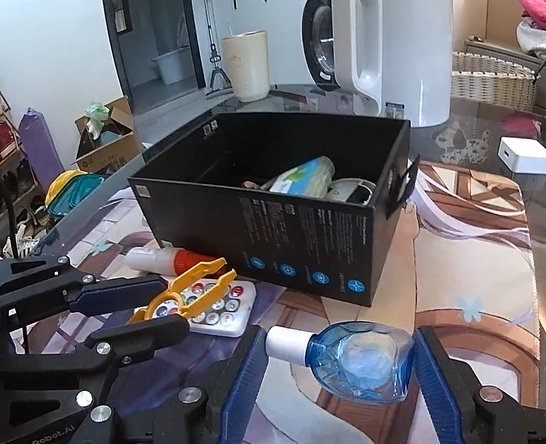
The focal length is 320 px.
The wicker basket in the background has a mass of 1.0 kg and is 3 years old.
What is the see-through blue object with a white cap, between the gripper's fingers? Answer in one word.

Bottle

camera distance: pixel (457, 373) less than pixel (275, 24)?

Yes

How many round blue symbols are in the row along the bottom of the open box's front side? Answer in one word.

Four

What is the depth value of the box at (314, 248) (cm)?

I'd estimate 16.9 cm.

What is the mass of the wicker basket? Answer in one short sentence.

The wicker basket has a mass of 1.0 kg.

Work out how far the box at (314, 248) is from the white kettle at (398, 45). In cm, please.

Approximately 30.9 cm.

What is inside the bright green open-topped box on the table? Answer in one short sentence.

The open-topped box on the table is black, not green, and it holds a few small items.

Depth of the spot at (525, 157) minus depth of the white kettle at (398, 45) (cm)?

Around -7.2 cm, I think.

